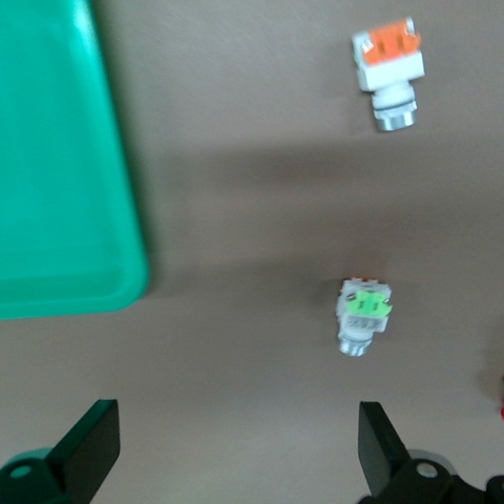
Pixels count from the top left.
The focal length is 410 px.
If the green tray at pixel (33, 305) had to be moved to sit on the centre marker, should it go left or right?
Right.

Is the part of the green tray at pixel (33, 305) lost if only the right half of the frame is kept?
Yes.

